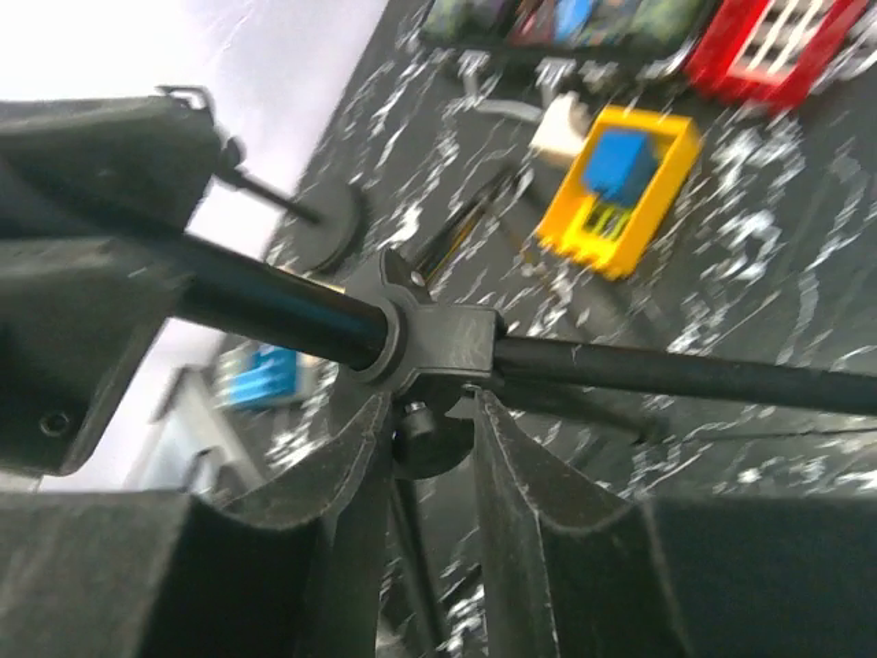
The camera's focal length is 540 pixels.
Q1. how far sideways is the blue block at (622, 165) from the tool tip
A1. Right by 4.8 inches.

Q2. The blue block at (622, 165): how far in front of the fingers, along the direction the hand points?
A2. Around 9.0 inches.

